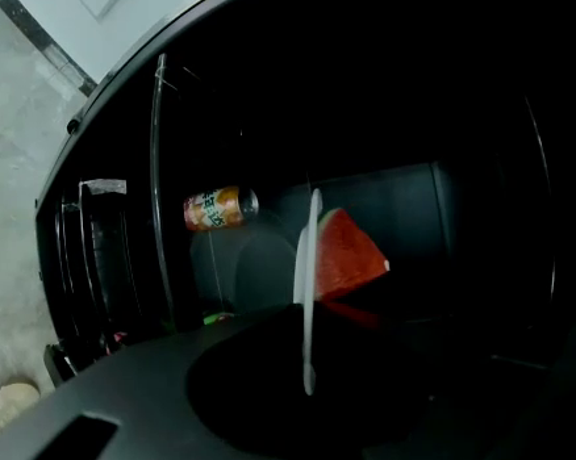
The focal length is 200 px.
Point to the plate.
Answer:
(308, 280)

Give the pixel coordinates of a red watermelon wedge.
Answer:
(350, 255)

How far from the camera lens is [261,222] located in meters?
0.321

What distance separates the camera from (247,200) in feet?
0.952

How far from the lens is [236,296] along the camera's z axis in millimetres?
342

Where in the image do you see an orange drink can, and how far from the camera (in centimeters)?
[215, 210], 28.1 centimeters

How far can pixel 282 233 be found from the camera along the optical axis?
0.311 m

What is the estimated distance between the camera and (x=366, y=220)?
0.946ft

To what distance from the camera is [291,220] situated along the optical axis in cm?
30.5
